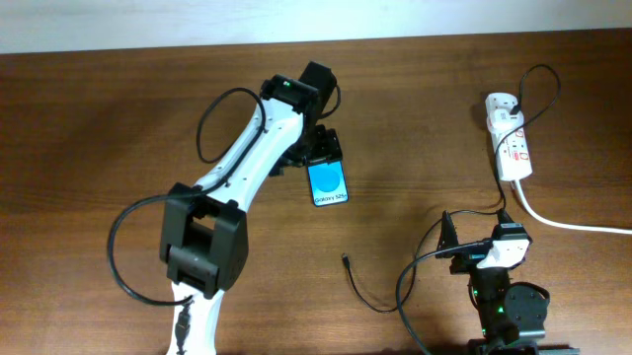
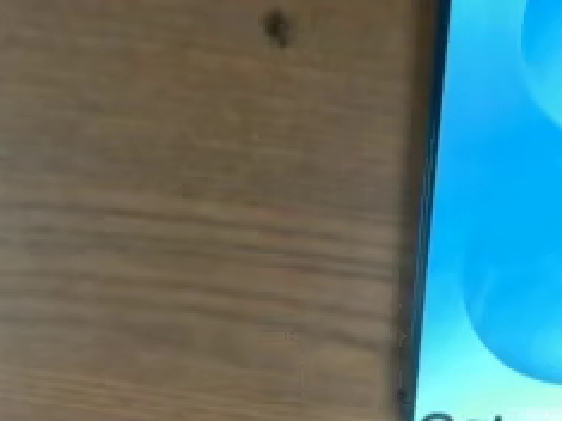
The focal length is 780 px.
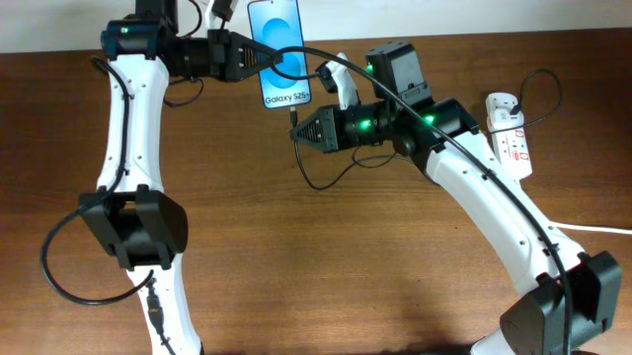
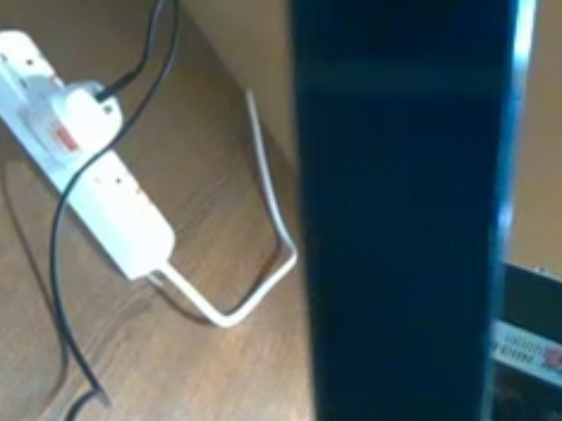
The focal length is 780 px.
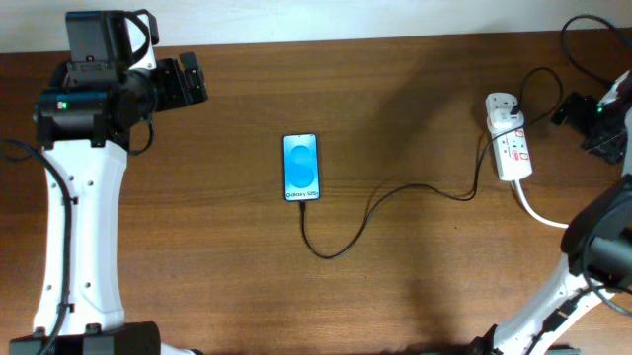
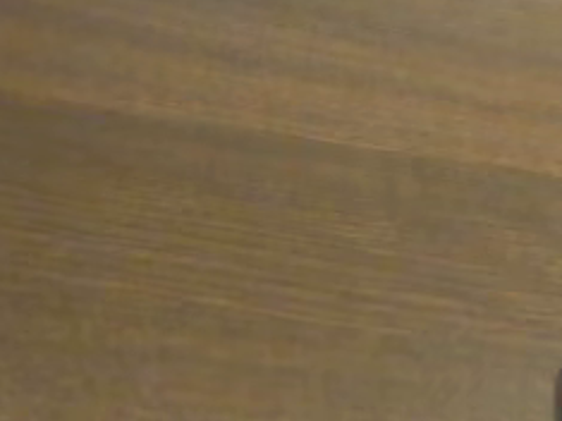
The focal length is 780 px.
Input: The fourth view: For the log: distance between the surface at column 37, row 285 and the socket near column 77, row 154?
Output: 9.9 cm
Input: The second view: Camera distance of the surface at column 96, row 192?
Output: 17.6 cm
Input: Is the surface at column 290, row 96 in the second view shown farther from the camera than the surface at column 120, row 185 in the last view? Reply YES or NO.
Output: NO
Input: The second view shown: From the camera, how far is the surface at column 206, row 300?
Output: 18.3 cm
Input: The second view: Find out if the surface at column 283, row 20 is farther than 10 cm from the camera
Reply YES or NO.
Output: YES
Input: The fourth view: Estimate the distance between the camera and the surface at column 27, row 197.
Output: 59.2 cm
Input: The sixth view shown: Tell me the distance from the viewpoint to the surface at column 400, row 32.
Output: 47.9 cm
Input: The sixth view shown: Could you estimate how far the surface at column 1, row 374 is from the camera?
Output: 41.0 cm
